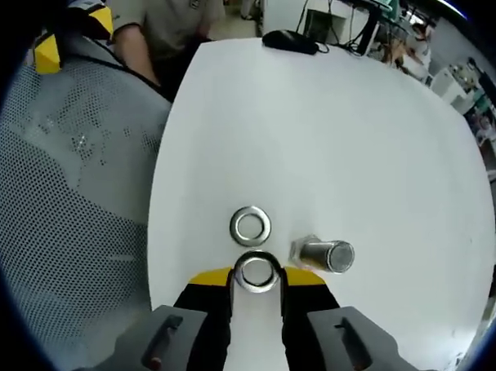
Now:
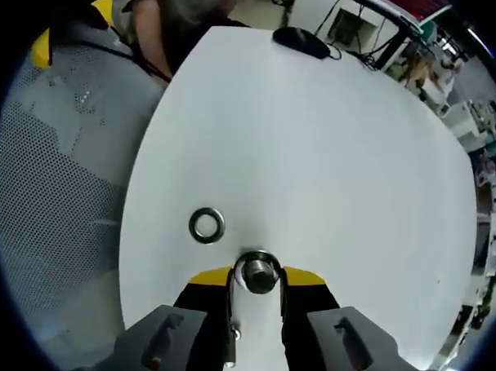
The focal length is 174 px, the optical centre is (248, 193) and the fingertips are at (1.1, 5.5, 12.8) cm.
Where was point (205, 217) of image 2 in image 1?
[241, 219]
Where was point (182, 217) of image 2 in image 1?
[205, 222]
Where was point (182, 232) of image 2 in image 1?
[208, 237]
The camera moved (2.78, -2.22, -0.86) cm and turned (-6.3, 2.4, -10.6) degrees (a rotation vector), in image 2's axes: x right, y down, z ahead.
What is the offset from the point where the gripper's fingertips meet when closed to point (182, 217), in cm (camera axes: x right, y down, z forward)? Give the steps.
In image 1: (205, 222)
Lens distortion: too large to triangulate
Depth: about 16.7 cm
Right of the camera: about -6.7 cm
Down from the camera: about 2.5 cm
Offset = (right, down, depth) - fingertips = (-6.7, 2.5, 16.7) - (1.1, 5.5, 12.8) = (-7.8, -3.0, 3.9) cm
Would the fingertips close on that exact spot? no
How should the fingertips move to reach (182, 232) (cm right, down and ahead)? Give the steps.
In image 1: (208, 237)
Lens distortion: too large to triangulate
Depth: about 16.4 cm
Right of the camera: about -6.7 cm
Down from the camera: about 4.0 cm
Offset = (right, down, depth) - fingertips = (-6.7, 4.0, 16.4) - (1.1, 5.5, 12.8) = (-7.8, -1.5, 3.6) cm
Would the fingertips close on that exact spot? no
